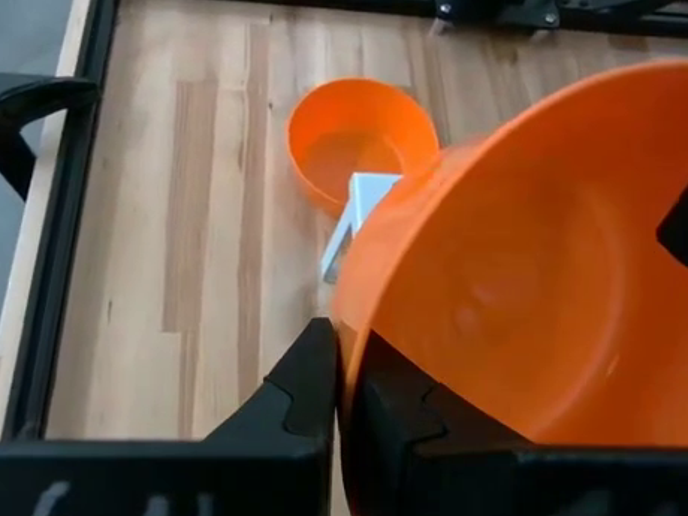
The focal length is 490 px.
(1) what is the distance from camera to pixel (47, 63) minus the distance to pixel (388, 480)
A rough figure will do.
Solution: It's 130 cm farther away.
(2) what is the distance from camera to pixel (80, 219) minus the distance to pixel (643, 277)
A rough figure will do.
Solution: It's 22 cm farther away.
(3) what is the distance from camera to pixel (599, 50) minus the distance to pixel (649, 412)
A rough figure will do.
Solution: It's 39 cm farther away.
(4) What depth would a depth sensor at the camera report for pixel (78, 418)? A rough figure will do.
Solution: Approximately 31 cm.
